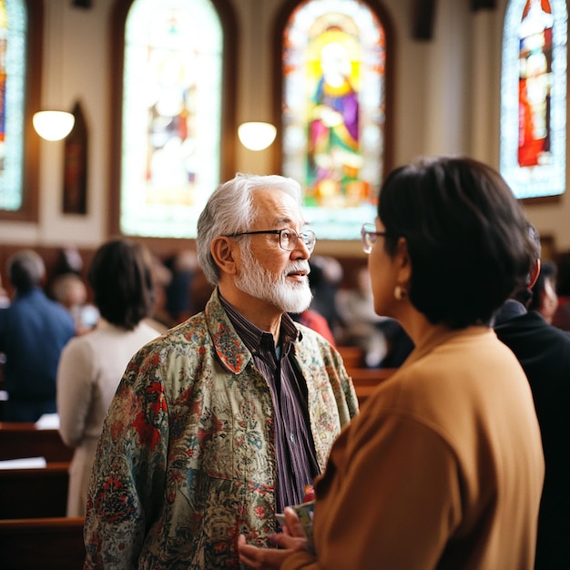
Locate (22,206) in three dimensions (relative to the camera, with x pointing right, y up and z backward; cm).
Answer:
(-305, 92, -938)

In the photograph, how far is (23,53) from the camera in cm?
949

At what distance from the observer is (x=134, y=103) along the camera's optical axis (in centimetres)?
998

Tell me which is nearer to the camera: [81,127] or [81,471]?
[81,471]

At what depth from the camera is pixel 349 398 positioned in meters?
2.06

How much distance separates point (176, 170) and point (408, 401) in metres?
9.32

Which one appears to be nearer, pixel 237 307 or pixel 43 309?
pixel 237 307

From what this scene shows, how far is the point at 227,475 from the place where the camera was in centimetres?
170

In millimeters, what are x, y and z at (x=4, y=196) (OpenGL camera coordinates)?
(-3283, 1038, -9438)

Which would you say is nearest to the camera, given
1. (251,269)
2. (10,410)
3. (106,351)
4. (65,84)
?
(251,269)

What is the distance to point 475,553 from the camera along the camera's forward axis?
1134 millimetres

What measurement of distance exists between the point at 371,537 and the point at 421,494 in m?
0.09

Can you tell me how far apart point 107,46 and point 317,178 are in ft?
10.0

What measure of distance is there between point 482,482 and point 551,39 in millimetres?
9038

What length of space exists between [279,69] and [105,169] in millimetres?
2545

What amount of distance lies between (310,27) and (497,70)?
2.46 m

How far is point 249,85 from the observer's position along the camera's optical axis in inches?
403

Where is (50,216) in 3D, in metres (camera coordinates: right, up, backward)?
(-2.73, 0.80, -9.41)

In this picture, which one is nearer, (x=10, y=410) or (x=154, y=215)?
(x=10, y=410)

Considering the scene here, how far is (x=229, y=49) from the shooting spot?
33.4 feet

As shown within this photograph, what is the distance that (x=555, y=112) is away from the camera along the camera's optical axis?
9.10m

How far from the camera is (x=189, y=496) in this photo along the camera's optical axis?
169cm

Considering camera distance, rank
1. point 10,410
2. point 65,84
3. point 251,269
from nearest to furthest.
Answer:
point 251,269 → point 10,410 → point 65,84
